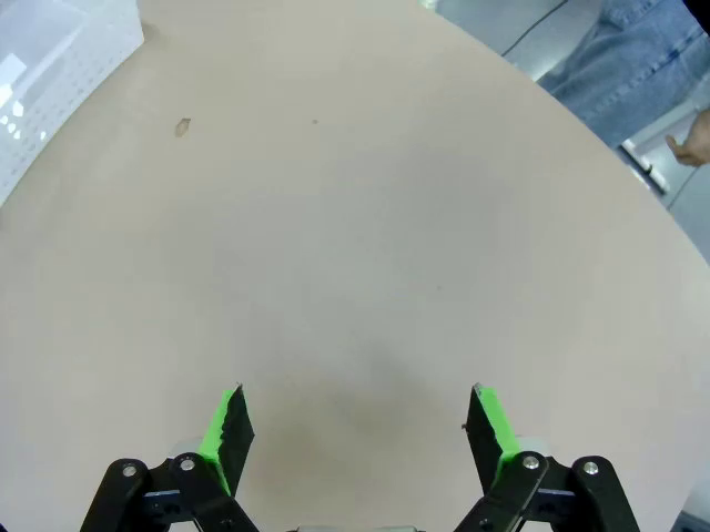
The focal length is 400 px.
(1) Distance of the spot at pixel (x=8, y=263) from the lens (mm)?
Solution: Approximately 222 mm.
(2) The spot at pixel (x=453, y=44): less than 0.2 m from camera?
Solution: no
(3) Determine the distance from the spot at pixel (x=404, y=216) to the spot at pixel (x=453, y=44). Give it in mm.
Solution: 177 mm or so.
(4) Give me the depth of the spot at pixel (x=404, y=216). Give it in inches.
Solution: That's 10.7 in.
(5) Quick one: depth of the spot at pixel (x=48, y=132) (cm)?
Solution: About 23.5 cm from the camera.
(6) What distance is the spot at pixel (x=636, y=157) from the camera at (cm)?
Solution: Looks like 119.2 cm.
